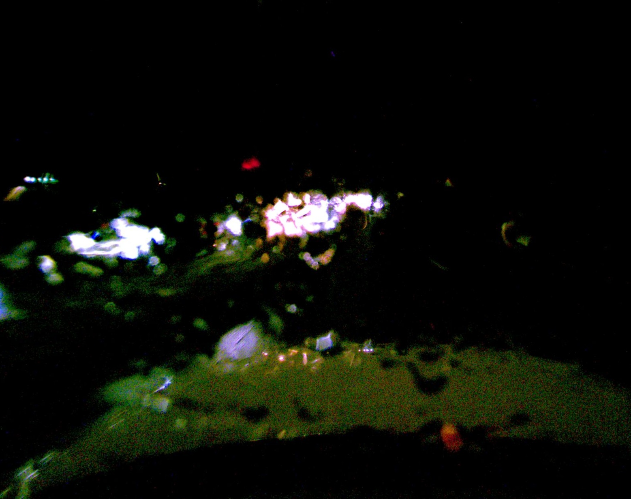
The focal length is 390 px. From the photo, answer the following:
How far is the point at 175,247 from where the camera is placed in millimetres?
11216

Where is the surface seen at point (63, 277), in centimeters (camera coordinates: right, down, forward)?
(-543, 52, 983)

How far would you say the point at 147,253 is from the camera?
1027 centimetres

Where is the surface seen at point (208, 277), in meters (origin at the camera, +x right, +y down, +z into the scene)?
(-1.94, 0.46, 7.89)

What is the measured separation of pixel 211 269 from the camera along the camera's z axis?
8853 millimetres

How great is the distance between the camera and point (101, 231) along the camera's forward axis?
9.91m

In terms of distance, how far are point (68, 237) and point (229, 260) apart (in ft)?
11.2

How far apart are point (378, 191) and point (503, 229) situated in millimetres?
50989

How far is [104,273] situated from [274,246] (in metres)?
4.69

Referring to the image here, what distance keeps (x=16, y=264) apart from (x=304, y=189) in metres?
7.20

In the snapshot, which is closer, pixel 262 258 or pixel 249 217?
pixel 262 258

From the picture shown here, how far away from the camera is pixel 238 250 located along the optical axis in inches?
484

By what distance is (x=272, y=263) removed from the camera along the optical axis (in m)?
9.47

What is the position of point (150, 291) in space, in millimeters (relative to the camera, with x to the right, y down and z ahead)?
(-2491, 592, 6727)

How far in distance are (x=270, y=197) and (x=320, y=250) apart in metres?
2.58

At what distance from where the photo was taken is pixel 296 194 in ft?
34.9

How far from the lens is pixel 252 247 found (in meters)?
13.2

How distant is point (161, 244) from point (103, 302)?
430 cm

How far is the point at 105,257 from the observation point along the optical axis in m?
9.96
